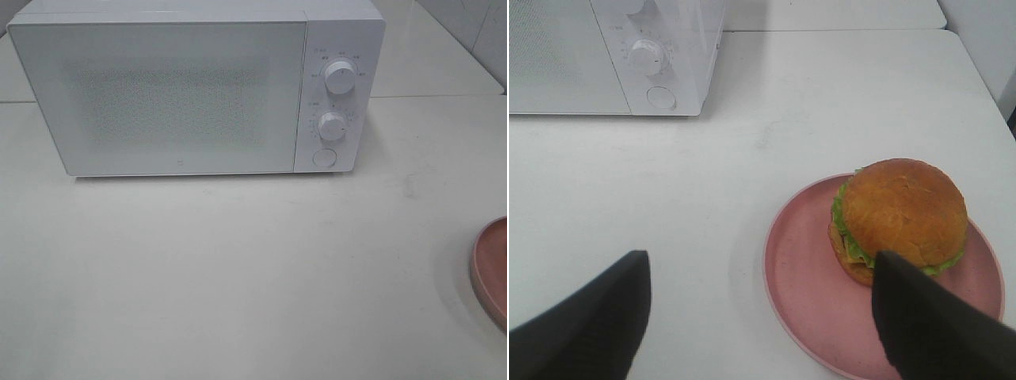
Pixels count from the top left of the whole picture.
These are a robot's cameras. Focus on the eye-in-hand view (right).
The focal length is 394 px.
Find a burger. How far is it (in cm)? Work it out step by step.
Pixel: (901, 218)
Opposite edges: (829, 229), (966, 211)
Apparent size = sqrt((966 - 829)^2 + (229 - 211)^2) = 138 px
Physical size ≈ 11.4 cm
Depth = focal length * physical size / apparent size = 394 * 11.4 / 138 = 32.5 cm
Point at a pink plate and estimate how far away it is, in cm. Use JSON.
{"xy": [802, 270], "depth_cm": 37.6}
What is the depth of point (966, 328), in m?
0.078
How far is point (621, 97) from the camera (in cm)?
51.3
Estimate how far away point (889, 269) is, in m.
0.108
